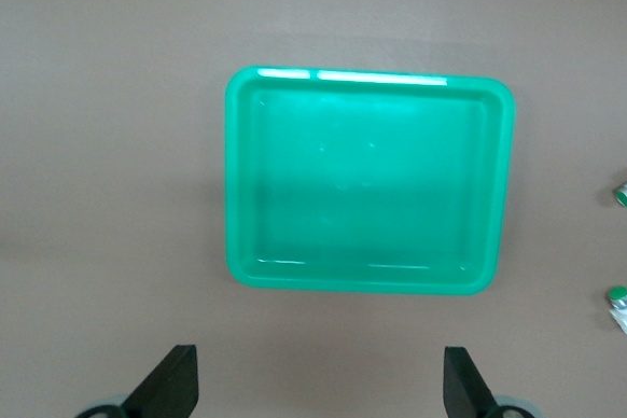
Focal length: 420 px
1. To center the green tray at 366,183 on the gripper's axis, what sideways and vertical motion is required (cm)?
right: 3.3 cm; up: 4.8 cm
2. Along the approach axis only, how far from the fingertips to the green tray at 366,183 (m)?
0.364 m
